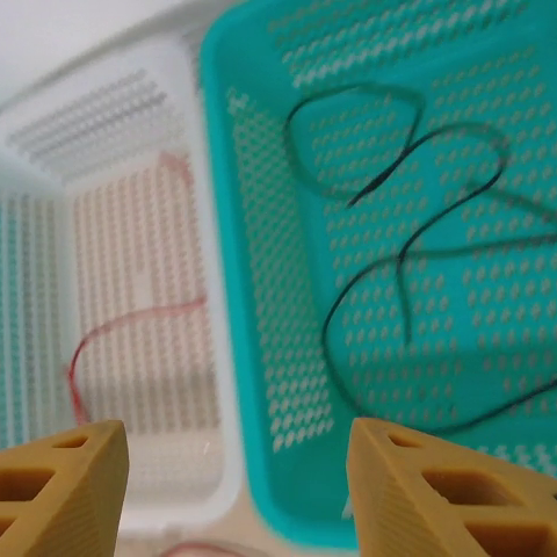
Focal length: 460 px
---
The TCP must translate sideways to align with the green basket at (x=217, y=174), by 1.5cm left.
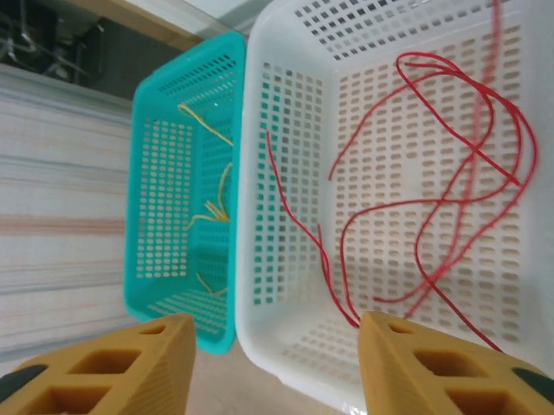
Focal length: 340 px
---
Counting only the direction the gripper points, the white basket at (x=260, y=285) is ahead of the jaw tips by 20.1cm.
